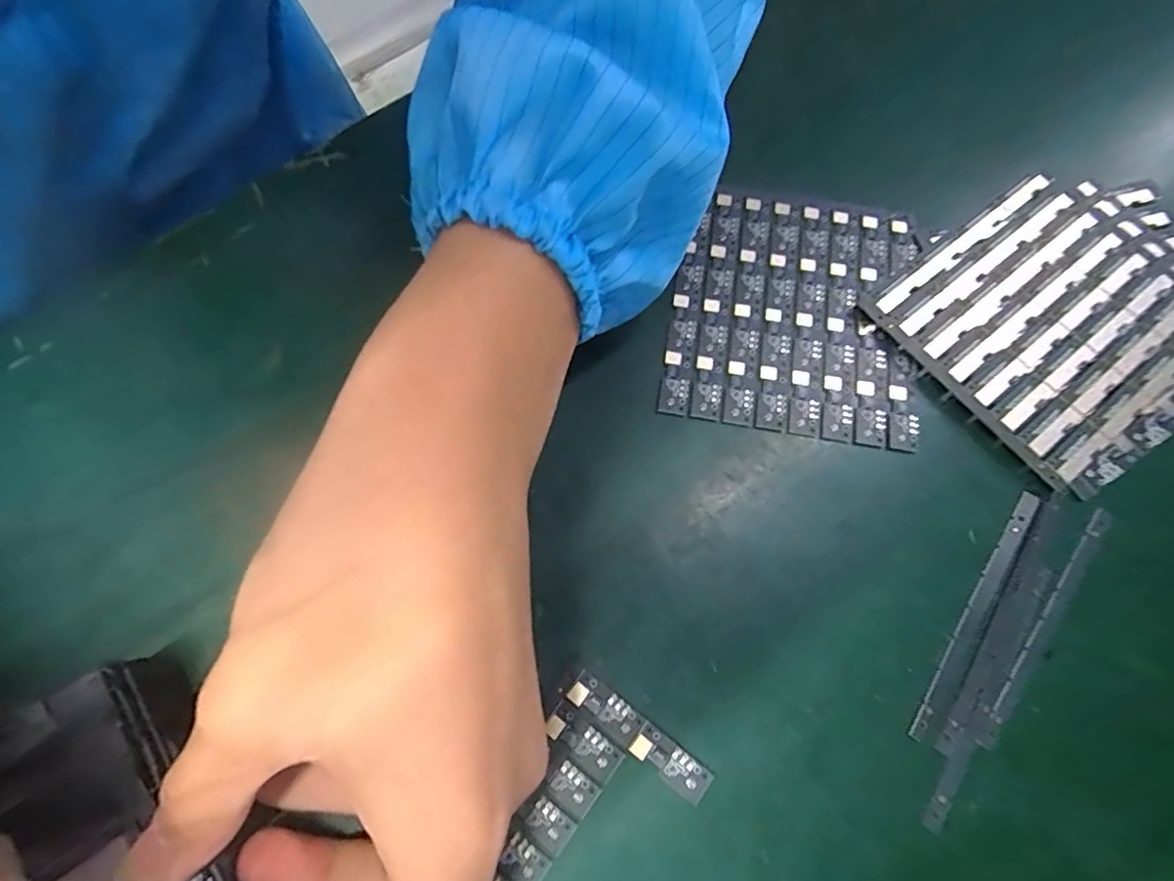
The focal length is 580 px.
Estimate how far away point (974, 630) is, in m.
0.193
